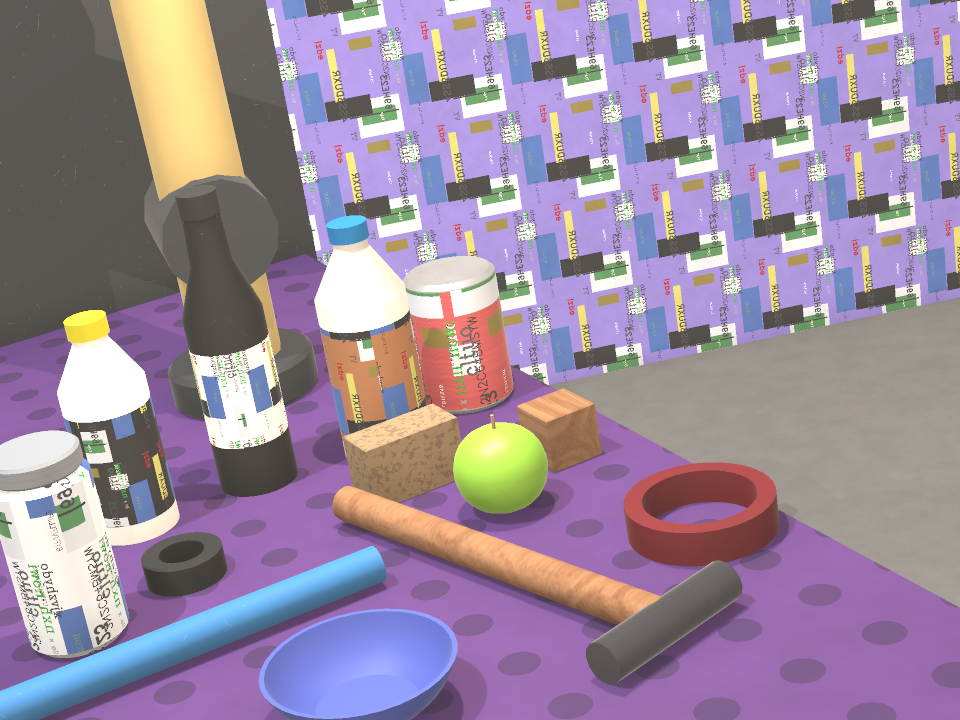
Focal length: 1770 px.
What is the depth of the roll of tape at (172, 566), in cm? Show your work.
True size ≈ 5.5 cm
Endpoints: (144, 574), (224, 554)
Apparent size = √((224 - 144)² + (574 - 554)²) = 82 px
Distance = focal length · true size / apparent size = 1770 · 5.5 / 82 = 118.7 cm
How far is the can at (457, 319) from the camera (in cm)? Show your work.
True size ≈ 12.5 cm
Endpoints: (446, 258), (474, 411)
Apparent size = √((474 - 446)² + (411 - 258)²) = 156 px
Distance = focal length · true size / apparent size = 1770 · 12.5 / 156 = 141.8 cm
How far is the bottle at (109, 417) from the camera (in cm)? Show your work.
True size ≈ 17.2 cm
Endpoints: (83, 312), (140, 542)
Apparent size = √((140 - 83)² + (542 - 312)²) = 237 px
Distance = focal length · true size / apparent size = 1770 · 17.2 / 237 = 128.5 cm
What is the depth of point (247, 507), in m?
1.310
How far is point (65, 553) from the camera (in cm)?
110.9
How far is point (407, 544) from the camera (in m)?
1.203
